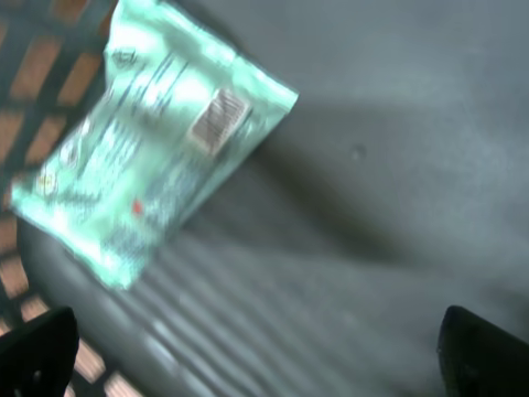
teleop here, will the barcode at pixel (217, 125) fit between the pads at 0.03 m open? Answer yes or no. yes
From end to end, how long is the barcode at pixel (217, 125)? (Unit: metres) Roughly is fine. 0.03 m
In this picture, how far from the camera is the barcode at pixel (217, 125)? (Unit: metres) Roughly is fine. 0.15 m
